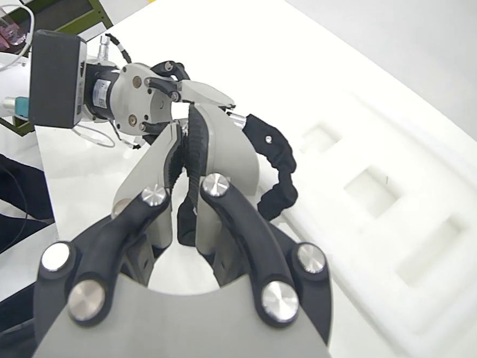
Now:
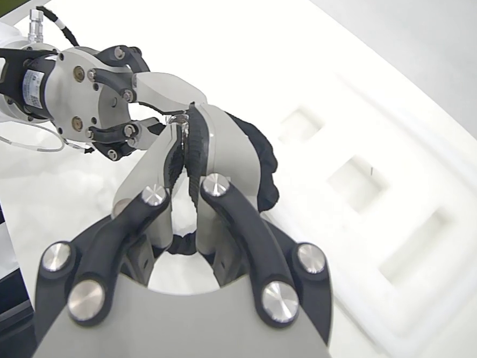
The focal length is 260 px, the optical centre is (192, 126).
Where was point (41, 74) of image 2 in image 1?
[108, 82]
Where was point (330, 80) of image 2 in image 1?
[347, 99]
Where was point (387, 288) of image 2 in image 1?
[403, 289]
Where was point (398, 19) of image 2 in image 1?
[424, 48]
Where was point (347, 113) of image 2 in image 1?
[362, 128]
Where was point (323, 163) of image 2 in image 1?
[340, 172]
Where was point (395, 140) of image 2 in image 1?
[409, 153]
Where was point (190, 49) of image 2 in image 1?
[220, 73]
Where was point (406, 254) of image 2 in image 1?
[421, 258]
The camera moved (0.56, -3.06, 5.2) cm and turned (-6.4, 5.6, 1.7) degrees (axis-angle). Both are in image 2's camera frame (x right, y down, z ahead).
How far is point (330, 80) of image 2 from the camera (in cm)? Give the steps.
Match in image 1: (347, 99)
Lens distortion: too large to triangulate
Depth by eye ≈ 37.2 cm
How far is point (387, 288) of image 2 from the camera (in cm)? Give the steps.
Match in image 1: (403, 289)
Lens distortion: too large to triangulate
Depth by eye ≈ 26.6 cm
